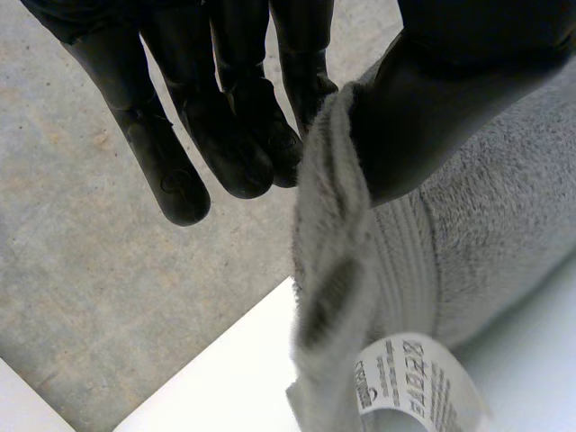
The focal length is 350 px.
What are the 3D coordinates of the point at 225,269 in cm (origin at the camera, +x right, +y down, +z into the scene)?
(-12.1, 9.7, 67.5)

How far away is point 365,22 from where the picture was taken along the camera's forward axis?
80.2cm

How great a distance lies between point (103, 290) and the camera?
59.8 cm

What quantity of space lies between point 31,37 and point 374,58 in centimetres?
66.4

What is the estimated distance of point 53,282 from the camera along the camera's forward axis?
571 mm

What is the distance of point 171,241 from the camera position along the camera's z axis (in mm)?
639

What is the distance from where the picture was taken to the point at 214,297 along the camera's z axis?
666mm

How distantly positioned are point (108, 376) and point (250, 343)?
0.26 metres

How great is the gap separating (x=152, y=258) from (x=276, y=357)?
0.29 metres

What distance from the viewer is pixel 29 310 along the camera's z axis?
1.834ft

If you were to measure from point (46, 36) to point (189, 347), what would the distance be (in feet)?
1.90

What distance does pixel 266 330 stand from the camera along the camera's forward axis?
58.3cm

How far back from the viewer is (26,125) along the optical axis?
559 millimetres

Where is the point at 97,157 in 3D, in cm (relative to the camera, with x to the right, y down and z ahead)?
(-32.4, -10.4, 59.6)

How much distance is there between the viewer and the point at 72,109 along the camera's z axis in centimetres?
58.2

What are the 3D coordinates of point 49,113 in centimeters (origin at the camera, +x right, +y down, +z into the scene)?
(-38.9, -17.1, 57.0)

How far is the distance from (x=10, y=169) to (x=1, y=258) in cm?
14.0

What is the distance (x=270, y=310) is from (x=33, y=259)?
0.40m
